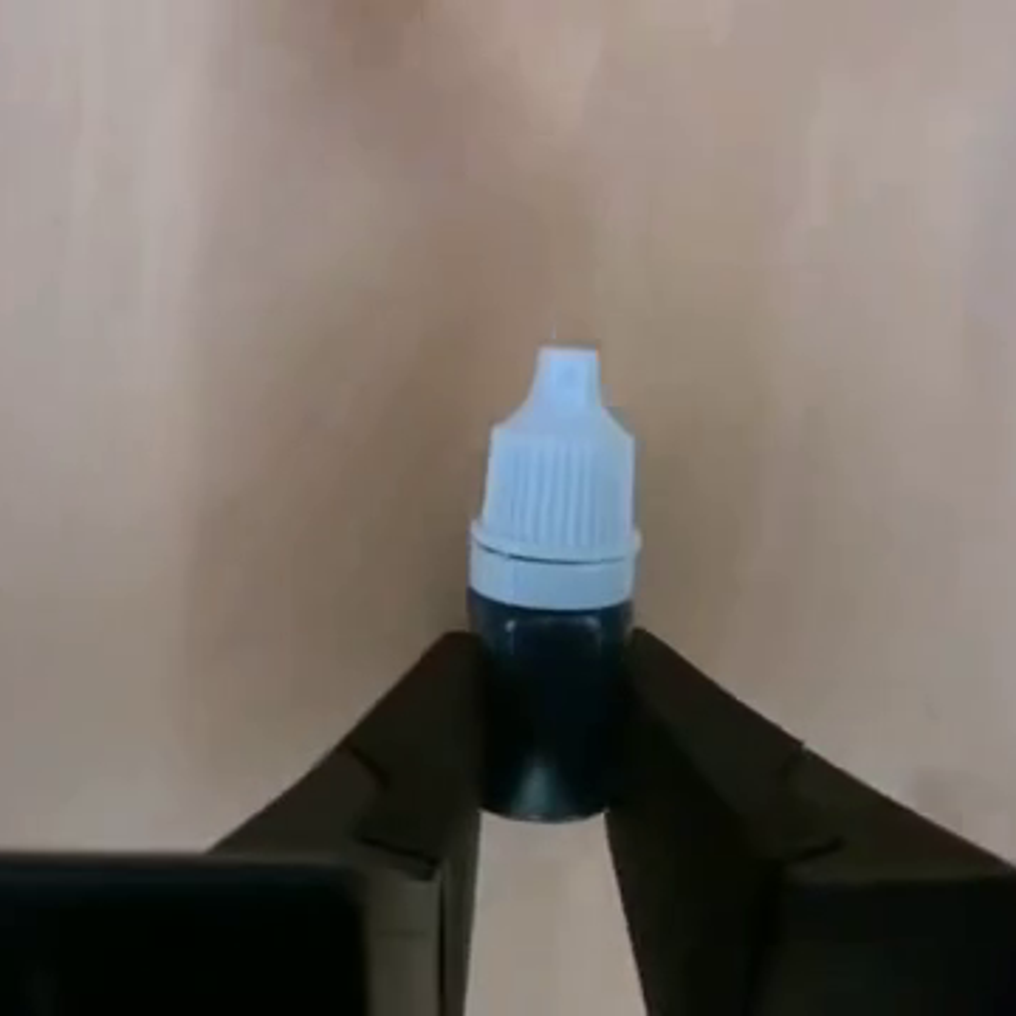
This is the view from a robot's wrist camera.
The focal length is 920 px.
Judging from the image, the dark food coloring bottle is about 4.9 centimetres long.
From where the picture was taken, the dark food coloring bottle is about 9.3 centimetres away.
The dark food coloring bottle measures 1.7 centimetres across.
